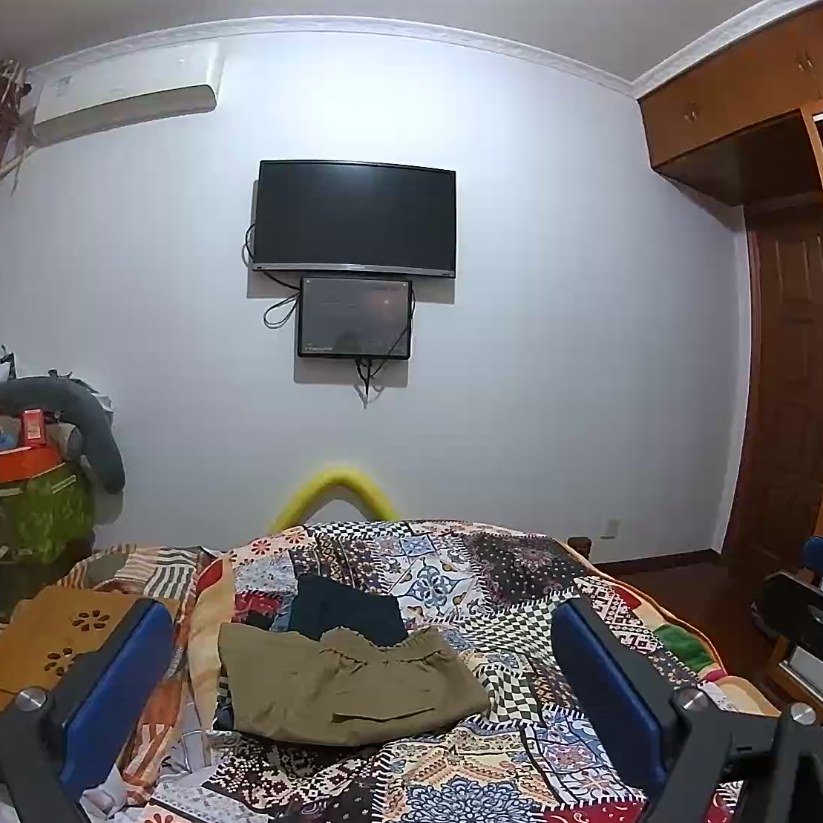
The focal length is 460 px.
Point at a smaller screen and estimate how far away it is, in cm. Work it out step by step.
Position in the image: (355, 317)
Opposite edges: (296, 320), (411, 326)
Size in pixels = sqrt((411 - 296)^2 + (326 - 320)^2) = 115 px
Real size: about 40.6 cm
Depth = focal length * real size / size in pixels = 460 * 40.6 / 115 = 162.4 cm
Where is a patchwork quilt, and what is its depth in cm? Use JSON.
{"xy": [456, 803], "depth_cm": 32.9}
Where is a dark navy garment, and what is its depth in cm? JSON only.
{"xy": [346, 608], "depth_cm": 72.1}
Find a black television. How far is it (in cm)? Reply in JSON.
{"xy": [355, 218], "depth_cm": 143.8}
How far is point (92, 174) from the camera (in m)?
1.325
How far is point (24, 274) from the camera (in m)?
1.387
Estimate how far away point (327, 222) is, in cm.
143.3
